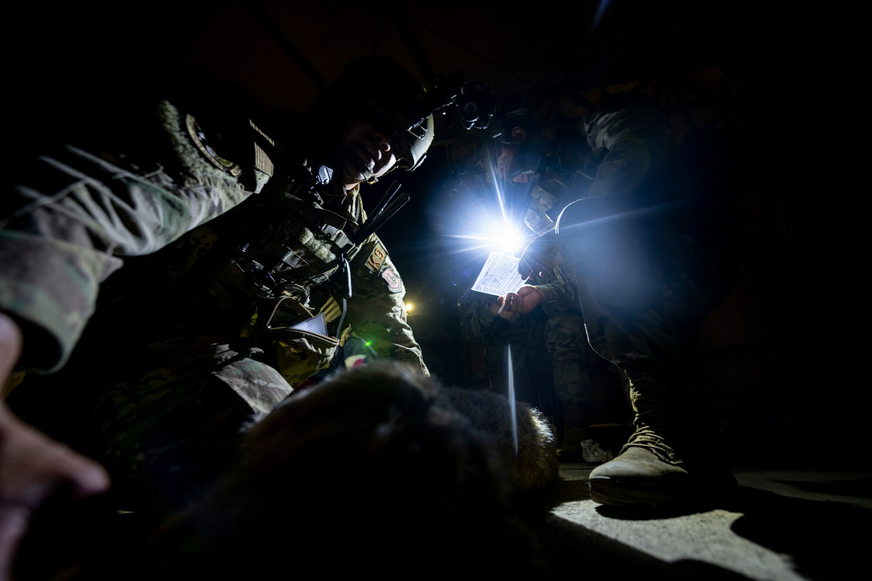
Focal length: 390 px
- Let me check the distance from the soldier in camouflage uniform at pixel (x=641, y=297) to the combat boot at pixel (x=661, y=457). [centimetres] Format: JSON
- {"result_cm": 35.4}
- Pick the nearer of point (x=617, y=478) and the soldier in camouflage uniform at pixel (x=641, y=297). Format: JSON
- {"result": "point (x=617, y=478)"}
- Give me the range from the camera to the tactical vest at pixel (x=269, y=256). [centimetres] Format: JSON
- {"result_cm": 84.1}
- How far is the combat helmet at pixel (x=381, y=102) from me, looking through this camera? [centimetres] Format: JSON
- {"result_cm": 99.3}
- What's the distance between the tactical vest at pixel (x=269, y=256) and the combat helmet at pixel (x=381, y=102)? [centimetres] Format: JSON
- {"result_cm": 49.0}
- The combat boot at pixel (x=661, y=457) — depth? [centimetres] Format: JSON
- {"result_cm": 68.3}
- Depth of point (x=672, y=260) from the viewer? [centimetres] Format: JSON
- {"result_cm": 92.6}
